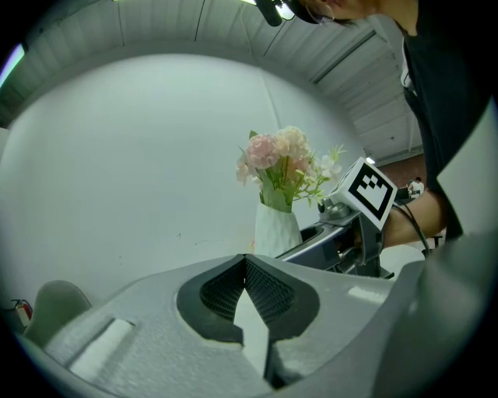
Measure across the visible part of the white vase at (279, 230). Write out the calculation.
Actual size ≈ 6.0 cm
Edges: (255, 229), (299, 231)
Apparent size = √((299 - 255)² + (231 - 229)²) = 44 px
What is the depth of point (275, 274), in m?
0.071
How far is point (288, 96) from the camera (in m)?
0.763
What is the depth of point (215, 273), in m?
0.071
